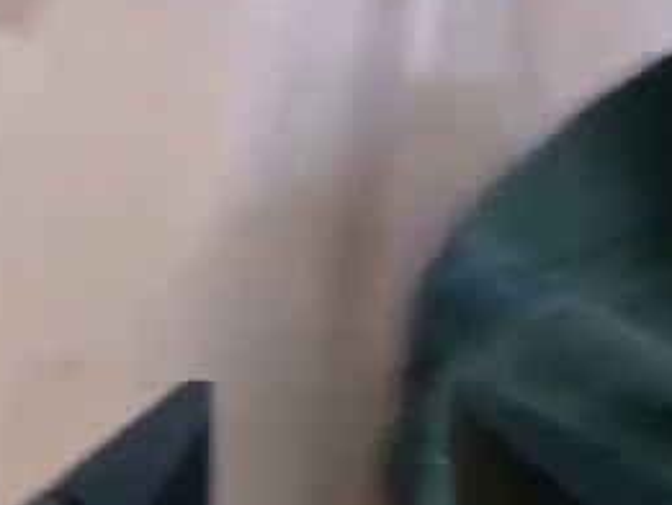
The spot at x=307, y=163 has a depth from the camera of 21.0cm.
Measured from the camera, the spot at x=124, y=318 is 17.8cm away.
The distance of the spot at x=93, y=349 from the spot at x=307, y=163 is about 7.2cm.
From the lens, the spot at x=397, y=310 is about 19.4cm away.
The distance from the camera to the spot at x=93, y=349 comes out to 17.3cm.
Relative to the camera, the spot at x=469, y=19 sits at a depth of 25.0cm.
